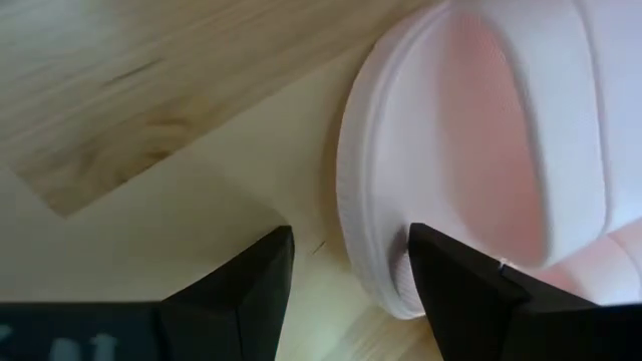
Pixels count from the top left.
Operator: Please estimate how far the surface at (164, 25) lies from the surface at (314, 239). I need it in centimetres. Digits only.
Robot: 8.1
Operator: Can you estimate how far the surface at (62, 177) is from the surface at (23, 248) (centimetres)? Digits only.
Robot: 1.9
Operator: how far away is the surface at (219, 240) from the camera in this shot
I need it in centimetres. Digits only.
Robot: 10.2
